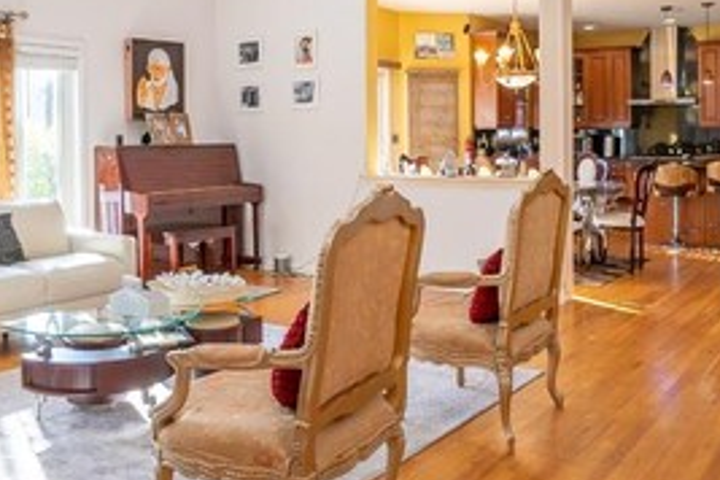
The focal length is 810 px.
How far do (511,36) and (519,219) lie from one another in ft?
18.2

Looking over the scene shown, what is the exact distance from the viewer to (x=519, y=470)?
3.17m

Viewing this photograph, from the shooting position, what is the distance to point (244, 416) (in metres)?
2.40

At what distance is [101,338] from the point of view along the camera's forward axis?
344cm

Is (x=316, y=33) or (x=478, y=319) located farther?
(x=316, y=33)

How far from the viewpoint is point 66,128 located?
6577mm

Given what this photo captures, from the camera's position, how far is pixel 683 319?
5.47 metres

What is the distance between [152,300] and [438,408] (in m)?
1.42

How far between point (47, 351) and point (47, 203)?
2.25 meters

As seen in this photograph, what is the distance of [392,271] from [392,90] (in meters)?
7.92

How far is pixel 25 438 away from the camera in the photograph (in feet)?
11.3

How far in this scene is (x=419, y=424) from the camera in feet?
11.9

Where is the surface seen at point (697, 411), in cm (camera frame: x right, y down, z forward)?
(152, 76, 378)

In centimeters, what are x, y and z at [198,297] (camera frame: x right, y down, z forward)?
(-76, 26, 388)

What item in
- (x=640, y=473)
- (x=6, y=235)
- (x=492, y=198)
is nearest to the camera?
(x=640, y=473)

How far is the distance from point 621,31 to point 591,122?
1.38m

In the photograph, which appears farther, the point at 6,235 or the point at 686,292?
the point at 686,292

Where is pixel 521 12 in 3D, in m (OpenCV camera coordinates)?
(1.98, -2.80, 9.70)

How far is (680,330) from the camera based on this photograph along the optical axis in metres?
5.20

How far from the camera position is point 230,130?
7.62 meters

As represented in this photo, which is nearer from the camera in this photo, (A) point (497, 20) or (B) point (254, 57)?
(B) point (254, 57)

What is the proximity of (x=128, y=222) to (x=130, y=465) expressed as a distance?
3606 mm

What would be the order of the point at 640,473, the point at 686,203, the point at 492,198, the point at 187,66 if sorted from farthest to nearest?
1. the point at 686,203
2. the point at 187,66
3. the point at 492,198
4. the point at 640,473
